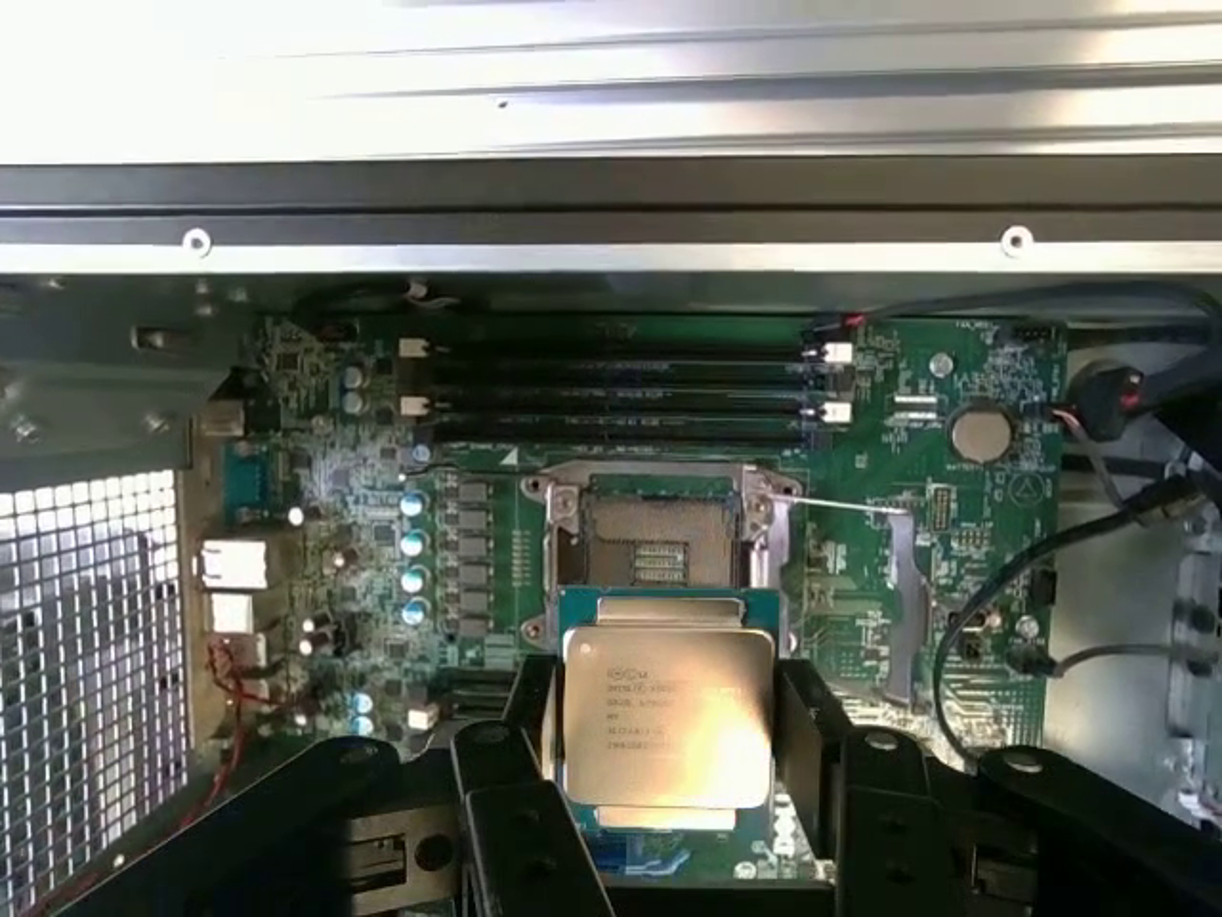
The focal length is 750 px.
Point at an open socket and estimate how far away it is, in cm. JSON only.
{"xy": [659, 545], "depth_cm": 27.7}
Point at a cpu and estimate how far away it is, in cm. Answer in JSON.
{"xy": [669, 717], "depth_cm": 14.1}
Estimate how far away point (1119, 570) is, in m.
0.286
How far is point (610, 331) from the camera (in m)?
0.278
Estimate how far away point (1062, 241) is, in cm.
12.0
